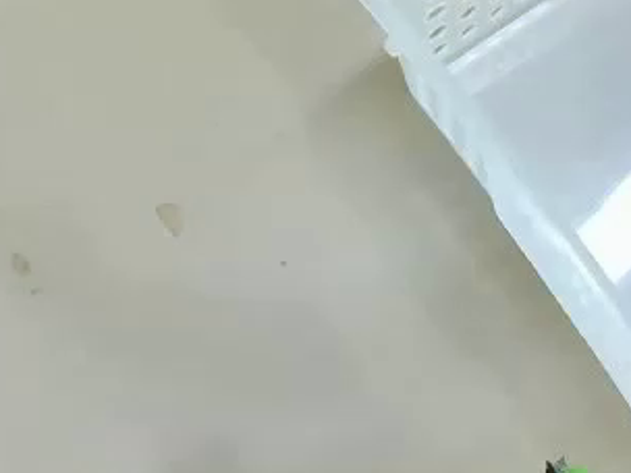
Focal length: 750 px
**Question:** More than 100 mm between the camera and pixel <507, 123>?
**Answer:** yes

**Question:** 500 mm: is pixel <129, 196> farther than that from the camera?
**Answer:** no

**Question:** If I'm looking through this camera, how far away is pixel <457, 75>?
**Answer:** 251 mm

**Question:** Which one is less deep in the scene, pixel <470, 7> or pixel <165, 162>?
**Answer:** pixel <470, 7>

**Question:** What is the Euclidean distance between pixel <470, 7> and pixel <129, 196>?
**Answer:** 133 mm

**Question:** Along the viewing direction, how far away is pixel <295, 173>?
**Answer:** 255 mm

